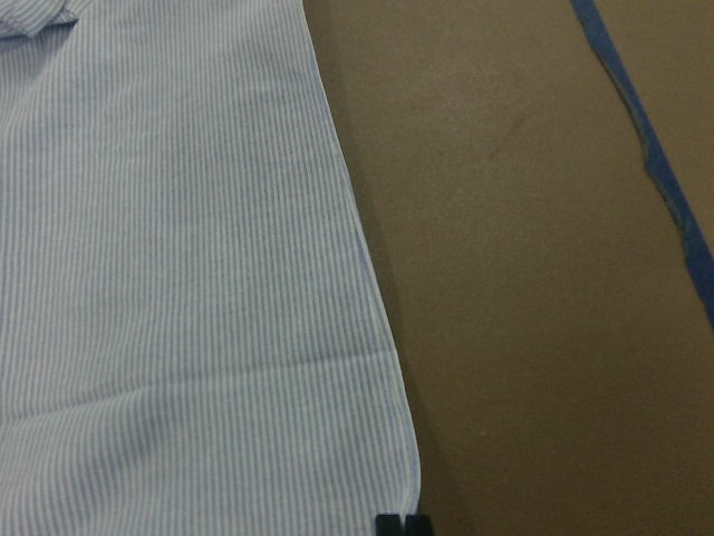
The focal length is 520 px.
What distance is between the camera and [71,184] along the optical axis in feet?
0.76

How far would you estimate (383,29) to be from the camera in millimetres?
247

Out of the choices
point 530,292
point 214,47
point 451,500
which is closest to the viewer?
point 451,500

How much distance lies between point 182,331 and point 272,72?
0.13 metres

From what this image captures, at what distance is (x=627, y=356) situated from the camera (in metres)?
0.17

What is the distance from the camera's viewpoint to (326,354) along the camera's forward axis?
0.19 metres

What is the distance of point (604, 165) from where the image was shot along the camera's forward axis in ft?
0.66

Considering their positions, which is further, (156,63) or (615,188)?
(156,63)

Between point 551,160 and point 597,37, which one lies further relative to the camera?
point 597,37

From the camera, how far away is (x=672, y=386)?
0.17 m

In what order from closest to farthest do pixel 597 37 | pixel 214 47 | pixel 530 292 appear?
1. pixel 530 292
2. pixel 597 37
3. pixel 214 47

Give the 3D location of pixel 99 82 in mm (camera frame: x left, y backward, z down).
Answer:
(126, -251, -90)

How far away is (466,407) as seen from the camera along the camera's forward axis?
17.5cm

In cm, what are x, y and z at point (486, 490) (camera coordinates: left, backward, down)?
(-4.1, -16.4, 7.2)

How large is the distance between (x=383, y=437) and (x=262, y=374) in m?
0.05

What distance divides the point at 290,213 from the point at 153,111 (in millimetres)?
91

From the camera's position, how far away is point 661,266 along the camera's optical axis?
0.18 meters

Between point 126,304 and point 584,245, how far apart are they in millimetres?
178

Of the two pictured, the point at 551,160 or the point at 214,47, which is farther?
the point at 214,47

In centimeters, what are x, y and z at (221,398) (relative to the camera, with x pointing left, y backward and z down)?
(4.9, -18.6, 4.7)

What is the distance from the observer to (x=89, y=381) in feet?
0.64

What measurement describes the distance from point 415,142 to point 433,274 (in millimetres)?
61

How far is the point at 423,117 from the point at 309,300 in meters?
0.10
